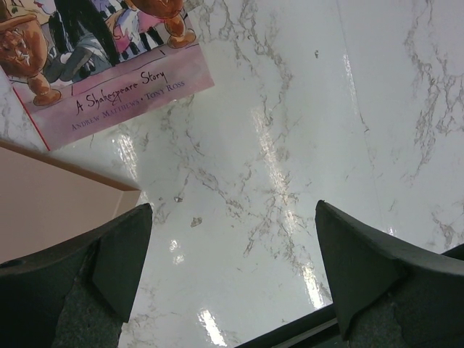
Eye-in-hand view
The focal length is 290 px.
(1) To slide the pinkish-purple book at (89, 64) away from the centre of the photo, which side of it should you push on, left or right?
Solution: Right.
(2) To place a caption next to the pinkish-purple book at (89, 64) inside the gap between the pinkish-purple book at (89, 64) and the gripper, should it sit to the left or right of the pinkish-purple book at (89, 64)?
Solution: Right.
